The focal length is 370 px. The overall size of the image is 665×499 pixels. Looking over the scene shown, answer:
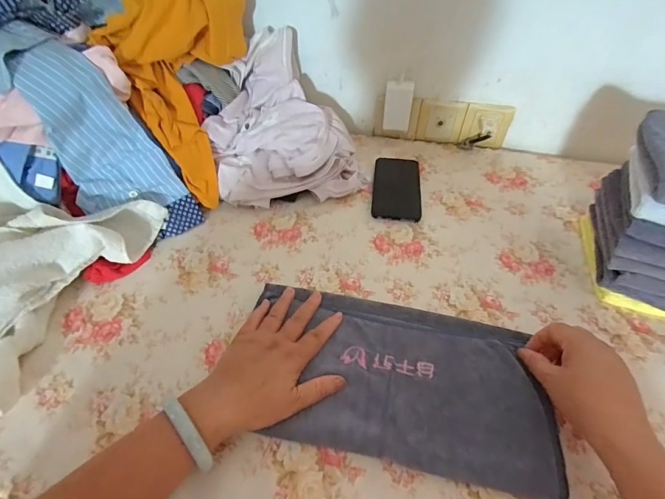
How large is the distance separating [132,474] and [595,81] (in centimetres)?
82.7

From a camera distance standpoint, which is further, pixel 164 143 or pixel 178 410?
pixel 164 143

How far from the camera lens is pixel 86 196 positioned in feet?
1.687

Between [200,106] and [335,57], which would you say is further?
[335,57]

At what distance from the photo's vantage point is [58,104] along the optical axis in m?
0.458

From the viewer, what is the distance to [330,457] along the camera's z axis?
0.365 metres

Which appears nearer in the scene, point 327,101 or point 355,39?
point 355,39

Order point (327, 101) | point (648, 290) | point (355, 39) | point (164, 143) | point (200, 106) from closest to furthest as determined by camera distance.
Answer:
point (648, 290) → point (164, 143) → point (200, 106) → point (355, 39) → point (327, 101)

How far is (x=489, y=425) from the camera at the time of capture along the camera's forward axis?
1.219ft

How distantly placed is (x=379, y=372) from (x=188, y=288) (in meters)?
0.273

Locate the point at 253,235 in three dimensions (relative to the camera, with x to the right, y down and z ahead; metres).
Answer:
(-0.119, -0.022, 0.563)

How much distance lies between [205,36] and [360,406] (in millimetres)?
584

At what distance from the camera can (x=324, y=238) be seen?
564 millimetres

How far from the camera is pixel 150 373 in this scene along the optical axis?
416 millimetres

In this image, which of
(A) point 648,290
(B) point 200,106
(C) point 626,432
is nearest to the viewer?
(C) point 626,432

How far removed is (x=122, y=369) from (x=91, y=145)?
0.299m

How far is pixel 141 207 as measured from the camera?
1.716 feet

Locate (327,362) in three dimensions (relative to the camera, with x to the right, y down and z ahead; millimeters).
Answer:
(-5, 126, 414)

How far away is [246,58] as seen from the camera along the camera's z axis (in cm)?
65.3

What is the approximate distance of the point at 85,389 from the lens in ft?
1.317

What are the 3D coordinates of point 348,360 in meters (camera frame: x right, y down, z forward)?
(0.018, 0.125, 0.418)

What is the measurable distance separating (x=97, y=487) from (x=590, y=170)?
853 mm

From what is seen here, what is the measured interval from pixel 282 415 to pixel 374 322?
0.502 ft
